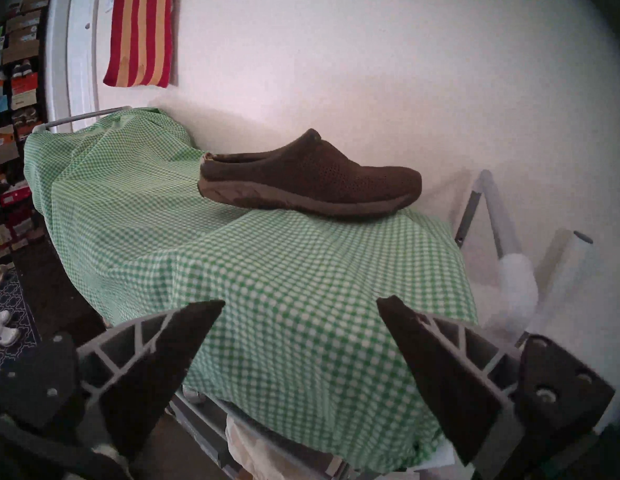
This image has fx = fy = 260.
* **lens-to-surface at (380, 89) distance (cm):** 35.5
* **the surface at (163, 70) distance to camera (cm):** 55.0
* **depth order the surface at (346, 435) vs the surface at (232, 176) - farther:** surface at (232, 176)
